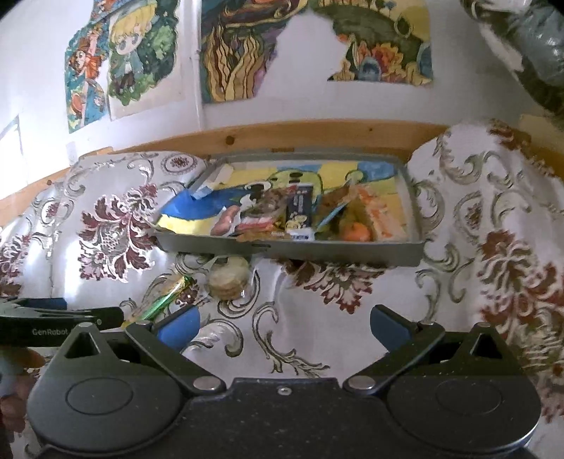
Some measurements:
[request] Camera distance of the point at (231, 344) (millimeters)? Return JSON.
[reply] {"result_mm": 253}
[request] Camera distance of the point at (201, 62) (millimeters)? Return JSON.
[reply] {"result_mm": 491}
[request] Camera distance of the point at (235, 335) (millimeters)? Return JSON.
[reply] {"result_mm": 255}
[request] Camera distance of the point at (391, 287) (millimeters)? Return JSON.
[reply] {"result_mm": 258}
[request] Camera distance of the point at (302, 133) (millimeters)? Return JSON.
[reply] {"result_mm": 483}
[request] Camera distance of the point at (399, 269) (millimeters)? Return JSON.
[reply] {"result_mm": 270}
